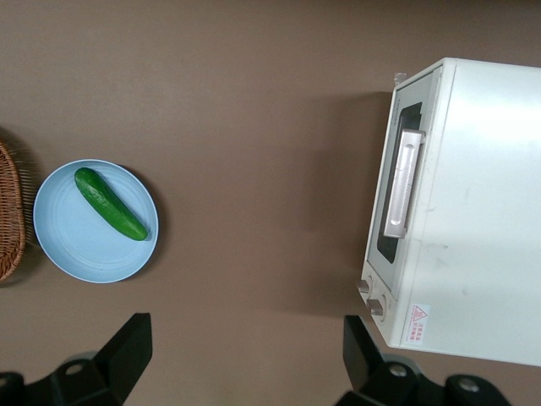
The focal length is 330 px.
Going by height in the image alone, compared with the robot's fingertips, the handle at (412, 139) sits higher.
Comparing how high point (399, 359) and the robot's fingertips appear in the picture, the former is lower.
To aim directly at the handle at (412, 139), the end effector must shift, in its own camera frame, up.
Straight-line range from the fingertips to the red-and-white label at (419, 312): 0.325 meters.
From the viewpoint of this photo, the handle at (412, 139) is 0.388 meters away.
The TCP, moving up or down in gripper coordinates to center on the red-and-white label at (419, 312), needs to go 0.114 meters down.
